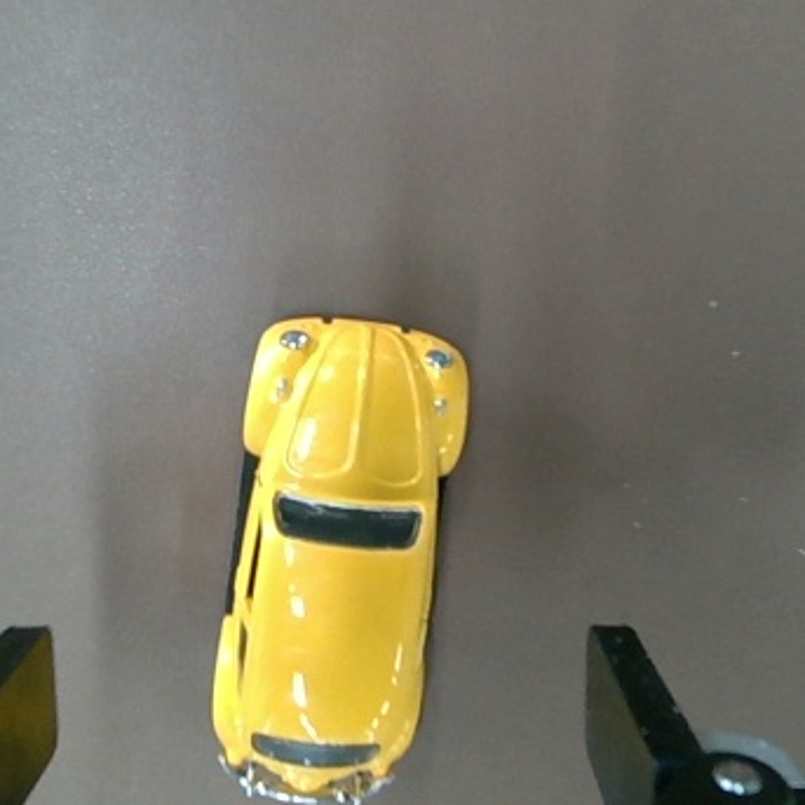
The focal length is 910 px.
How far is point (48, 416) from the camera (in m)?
0.21
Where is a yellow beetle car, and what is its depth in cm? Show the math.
Position in the image: (355, 416)
Edge pixels: (293, 801), (371, 322)
Apparent span = sqrt((371 - 293)**2 + (801 - 322)**2) = 485 px
Physical span ~ 10.7 cm
Depth = focal length * physical span / apparent span = 910 * 10.7 / 485 = 20.1 cm
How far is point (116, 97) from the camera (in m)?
0.20
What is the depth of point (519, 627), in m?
0.22
